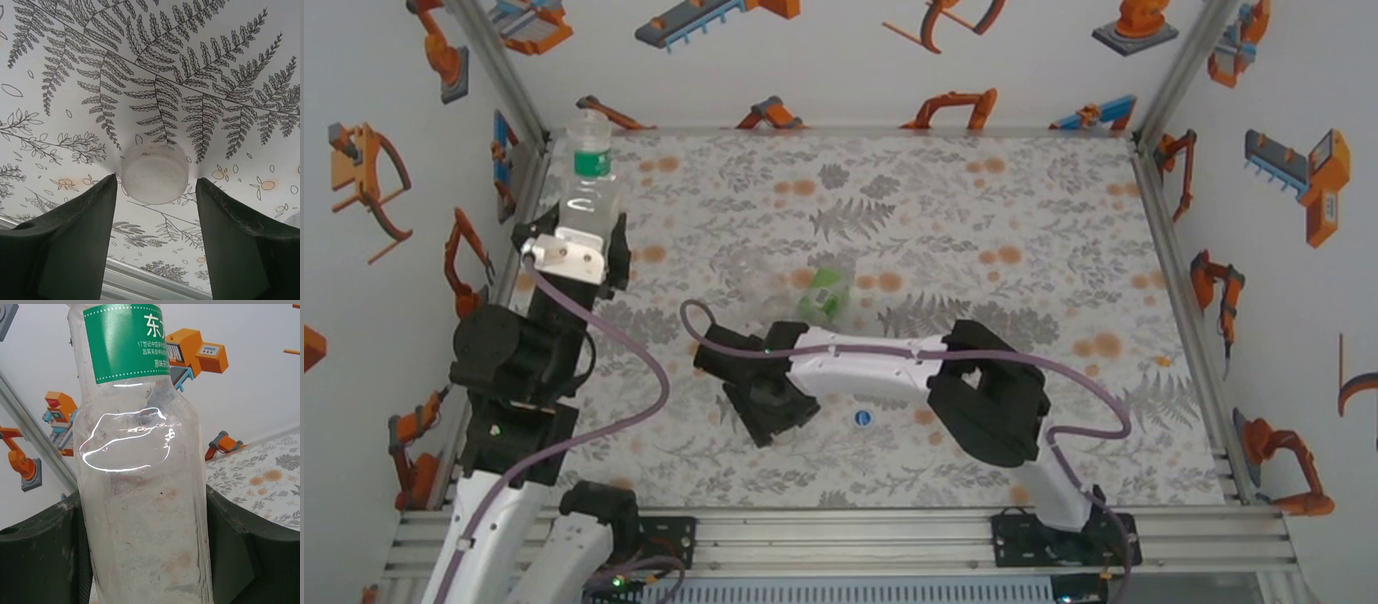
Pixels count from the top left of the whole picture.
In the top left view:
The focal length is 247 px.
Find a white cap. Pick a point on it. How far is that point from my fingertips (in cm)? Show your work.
Where the fingertips would meet: at (155, 180), depth ~ 14.9 cm
White cap: at (155, 173), depth ~ 14.1 cm
Forward = object depth - fingertip depth = 14.1 - 14.9 = -0.8 cm
Right of the fingertips ~ 0.0 cm
Down from the fingertips ~ -0.5 cm
Straight-line distance = sqrt(forward**2 + right**2 + down**2) = sqrt((-0.8)**2 + 0.0**2 + (-0.5)**2) = 0.9 cm
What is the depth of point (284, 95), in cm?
12.0
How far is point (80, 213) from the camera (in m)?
0.087
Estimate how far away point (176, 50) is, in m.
0.110
